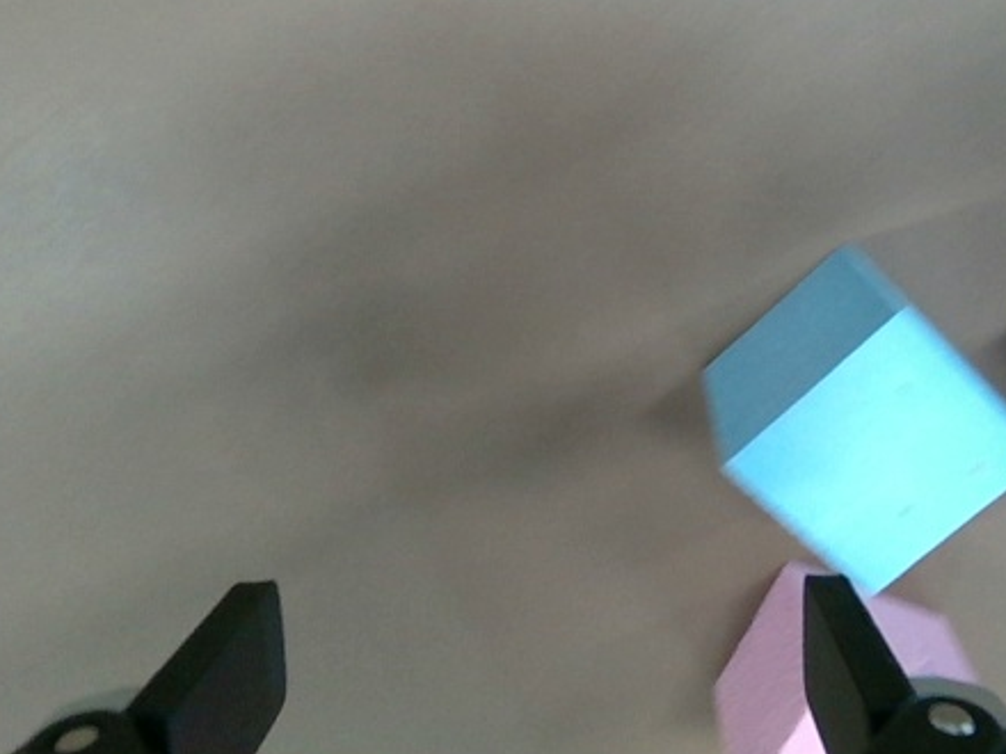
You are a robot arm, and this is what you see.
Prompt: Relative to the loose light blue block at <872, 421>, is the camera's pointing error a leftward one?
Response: yes

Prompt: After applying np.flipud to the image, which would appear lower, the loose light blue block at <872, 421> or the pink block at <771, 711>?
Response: the loose light blue block

